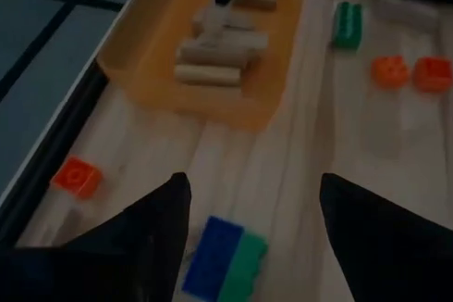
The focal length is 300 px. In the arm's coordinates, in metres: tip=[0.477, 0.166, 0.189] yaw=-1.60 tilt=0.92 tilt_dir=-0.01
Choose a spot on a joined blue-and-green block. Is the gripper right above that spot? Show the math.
Joined blue-and-green block: pixel (226, 257)
Spot straight below the gripper: (250, 263)
Error right in the picture ≈ -0.019 m
Error up in the picture ≈ 0.005 m
Picture right, in the arm's axes = (cos(yaw), sin(yaw)) = (cos(-1.60), sin(-1.60)) = (-0.029, -1.000)
Picture up, in the arm's axes = (-sin(yaw), cos(yaw)) = (1.000, -0.029)
Move = error right × picture right + error up × picture up = -0.019 × (-0.029, -1.000) + 0.005 × (1.000, -0.029) = (0.006, 0.019) m
New position = tip + move = (0.477, 0.166) + (0.006, 0.019) = (0.483, 0.185) m
Length of the move = √(0.006² + 0.019²) = 0.01992 m
Lined up (within 0.02 m)? 0.01992 < 0.02, so yes
